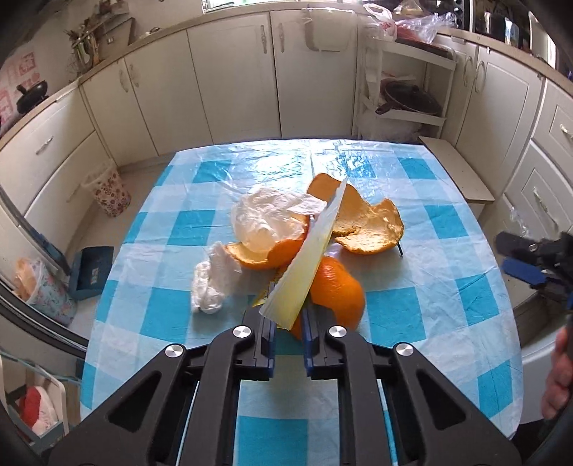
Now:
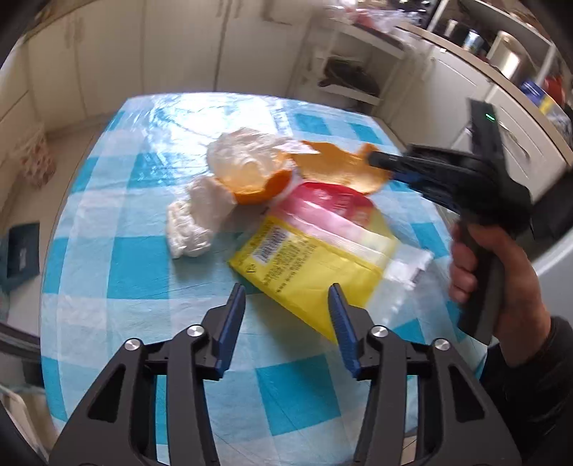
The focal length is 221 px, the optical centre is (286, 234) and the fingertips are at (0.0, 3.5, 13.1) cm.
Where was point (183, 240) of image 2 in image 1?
[198, 300]
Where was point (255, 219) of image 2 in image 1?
[267, 284]
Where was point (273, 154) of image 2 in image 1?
[286, 217]
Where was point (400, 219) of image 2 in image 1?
[441, 275]
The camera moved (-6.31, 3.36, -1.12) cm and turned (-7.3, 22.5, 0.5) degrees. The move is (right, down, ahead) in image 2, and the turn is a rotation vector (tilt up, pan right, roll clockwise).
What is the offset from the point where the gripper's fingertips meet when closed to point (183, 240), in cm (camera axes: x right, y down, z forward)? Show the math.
Same point in image 1: (198, 300)
Lens distortion: small
With the camera's turn undone = (198, 300) rotated by (7.3, -22.5, -0.5) degrees = (78, 286)
Shift in x = 78 − 183 = -105 px
Pixels from centre = 78 − 286 = -208 px
Depth = (focal length × move right − pixels from centre × move ahead) ÷ shift = (221 × (-6.31) − (-208) × (-1.12)) ÷ (-105) = (-1394.51 − 232.96) ÷ (-105) = -1627.47 ÷ (-105) = 15.5 cm
Right of the camera ≈ -7.9 cm
Down from the camera ≈ 0.5 cm
Offset = (right, down, depth) − fingertips = (-7.9, 0.5, 15.5) − (0.0, 3.5, 13.1) = (-7.9, -3.0, 2.4) cm
Between the fingers? no
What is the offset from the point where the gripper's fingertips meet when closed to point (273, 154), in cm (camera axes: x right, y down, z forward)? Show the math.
Same point in image 1: (286, 217)
Lens distortion: small
With the camera's turn undone = (286, 217) rotated by (7.3, -22.5, -0.5) degrees = (193, 186)
Shift in x = 193 − 273 = -80 px
Pixels from centre = 193 − 286 = -93 px
Depth = (focal length × move right − pixels from centre × move ahead) ÷ shift = (221 × (-6.31) − (-93) × (-1.12)) ÷ (-80) = (-1394.51 − 104.16) ÷ (-80) = -1498.67 ÷ (-80) = 18.7 cm
Right of the camera ≈ -1.2 cm
Down from the camera ≈ -7.0 cm
Offset = (right, down, depth) − fingertips = (-1.2, -7.0, 18.7) − (0.0, 3.5, 13.1) = (-1.2, -10.5, 5.6) cm
Between the fingers? no
